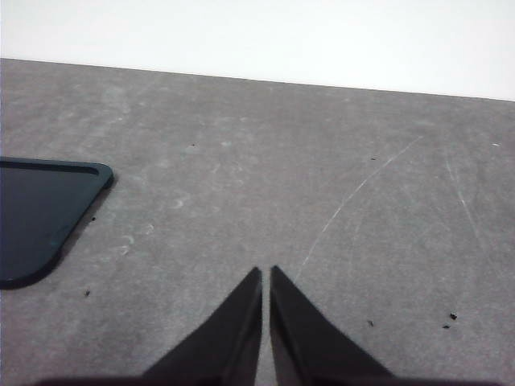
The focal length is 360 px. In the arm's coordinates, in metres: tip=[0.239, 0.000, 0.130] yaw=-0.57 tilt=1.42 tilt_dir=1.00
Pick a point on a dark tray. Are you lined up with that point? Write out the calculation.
Dark tray: pixel (45, 195)
Going straight down, the gripper lands: below the image
Error right in the image ≈ -0.198 m
Error up in the image ≈ 0.196 m
Image right, in the arm's axes = (cos(yaw), sin(yaw)) = (cos(-0.57), sin(-0.57)) = (0.842, -0.540)
Image up, in the arm's axes = (-sin(yaw), cos(yaw)) = (0.540, 0.842)
Move = error right * image right + error up * image up = -0.198 * (0.842, -0.540) + 0.196 * (0.540, 0.842) = (-0.061, 0.272) m
New position = tip + move = (0.239, 0.000) + (-0.061, 0.272) = (0.178, 0.272) m
Distance to move = sqrt((-0.061)^2 + 0.272^2) = 0.279 m
Lined up (within 0.02 m)? 0.279 >= 0.02, so no
